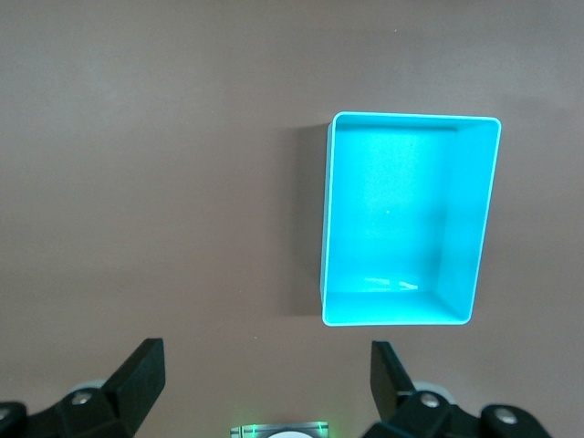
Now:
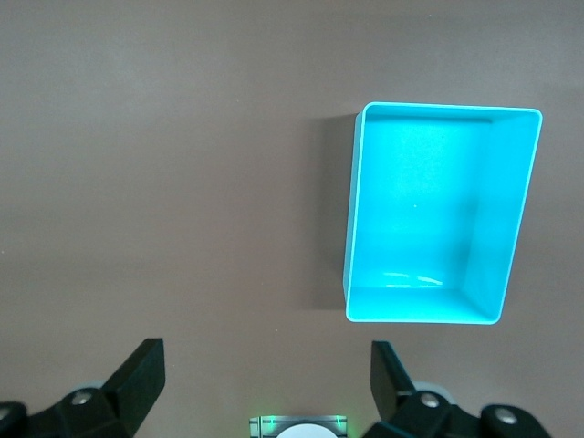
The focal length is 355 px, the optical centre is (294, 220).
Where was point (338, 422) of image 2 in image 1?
[320, 428]
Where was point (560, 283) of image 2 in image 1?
[526, 283]
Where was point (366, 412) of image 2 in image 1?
[347, 417]
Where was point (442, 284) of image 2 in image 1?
[416, 287]
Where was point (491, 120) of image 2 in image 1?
[456, 129]
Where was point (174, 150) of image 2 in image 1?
[149, 160]
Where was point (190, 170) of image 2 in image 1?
[165, 180]
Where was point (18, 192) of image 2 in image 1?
out of view
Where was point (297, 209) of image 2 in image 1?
[272, 217]
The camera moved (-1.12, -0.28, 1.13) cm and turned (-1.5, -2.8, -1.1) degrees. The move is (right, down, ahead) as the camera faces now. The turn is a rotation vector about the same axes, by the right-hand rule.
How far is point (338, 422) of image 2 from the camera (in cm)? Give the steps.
Same point in image 1: (320, 428)
Lens distortion: small
Without the rotation = (320, 428) rotated by (1.5, 2.8, 1.1) degrees = (333, 417)
Disparity in x = 333 - 338 = -5 px, too small to triangulate
Estimated depth ≈ 70.6 cm
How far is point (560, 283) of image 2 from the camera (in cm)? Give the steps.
Same point in image 1: (526, 283)
Lens distortion: small
Without the rotation = (526, 283) rotated by (1.5, 2.8, 1.1) degrees = (549, 280)
Disparity in x = 549 - 560 = -11 px
Pixels from centre = 549 - 294 = 255 px
Depth = (focal length × move right - pixels from centre × move ahead) / disparity = (355 × (-1.12) - 255 × 1.13) / (-11) = (-397.6 - 288.15) / (-11) = -685.75 / (-11) = 62.3 cm
